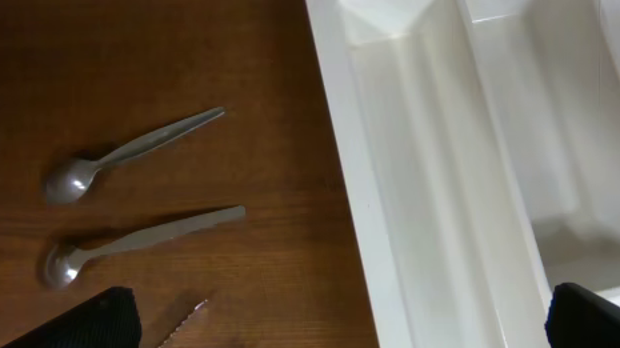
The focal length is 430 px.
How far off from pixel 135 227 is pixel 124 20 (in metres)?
0.15

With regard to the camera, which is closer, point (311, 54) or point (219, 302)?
point (219, 302)

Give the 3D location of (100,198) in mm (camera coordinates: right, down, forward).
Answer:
(-138, 16, 300)

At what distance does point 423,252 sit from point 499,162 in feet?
0.25

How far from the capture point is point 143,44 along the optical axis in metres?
0.32

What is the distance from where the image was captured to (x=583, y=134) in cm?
27.2

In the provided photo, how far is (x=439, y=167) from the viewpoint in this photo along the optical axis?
28.6 centimetres

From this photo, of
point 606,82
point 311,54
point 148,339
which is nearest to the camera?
point 606,82

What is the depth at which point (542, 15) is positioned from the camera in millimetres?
287

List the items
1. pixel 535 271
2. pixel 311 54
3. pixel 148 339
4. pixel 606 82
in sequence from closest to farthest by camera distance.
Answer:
pixel 535 271, pixel 606 82, pixel 148 339, pixel 311 54

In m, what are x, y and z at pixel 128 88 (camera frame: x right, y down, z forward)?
(-0.126, -0.060, 0.311)

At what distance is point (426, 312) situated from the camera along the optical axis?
272mm

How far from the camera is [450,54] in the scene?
11.12 inches

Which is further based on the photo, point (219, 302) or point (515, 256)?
point (219, 302)

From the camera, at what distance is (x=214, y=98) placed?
306mm

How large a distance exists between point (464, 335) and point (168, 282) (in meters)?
0.19

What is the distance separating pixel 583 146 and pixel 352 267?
174 mm

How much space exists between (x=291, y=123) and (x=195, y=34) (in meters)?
0.10

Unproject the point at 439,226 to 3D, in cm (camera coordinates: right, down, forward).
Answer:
(8.5, 3.4, 28.0)

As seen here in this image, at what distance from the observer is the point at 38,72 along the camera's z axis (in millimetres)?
318

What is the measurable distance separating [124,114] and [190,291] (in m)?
0.13

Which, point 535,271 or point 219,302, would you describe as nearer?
point 535,271

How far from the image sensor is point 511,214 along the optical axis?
240 millimetres
